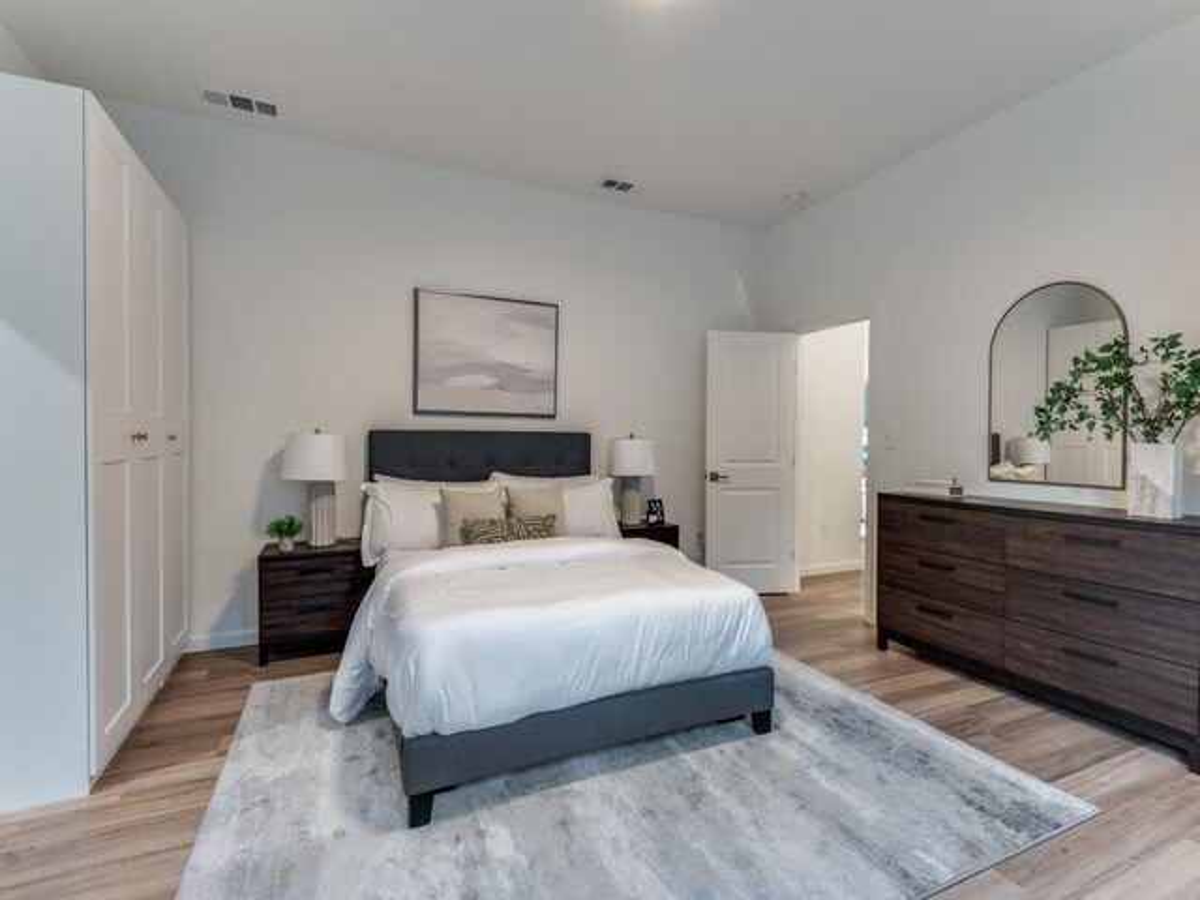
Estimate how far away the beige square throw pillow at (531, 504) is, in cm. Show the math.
Edges: (507, 507), (564, 507)
Real span ~ 35.1 cm
Apparent span = 564 - 507 = 57 px
Focal length ~ 600 px
Depth = focal length * real span / apparent span = 600 * 35.1 / 57 = 369.5 cm
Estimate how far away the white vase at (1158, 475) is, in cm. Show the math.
Edges: (1155, 443), (1155, 519)
Real span ~ 32.7 cm
Apparent span = 519 - 443 = 76 px
Depth = focal length * real span / apparent span = 600 * 32.7 / 76 = 258.2 cm
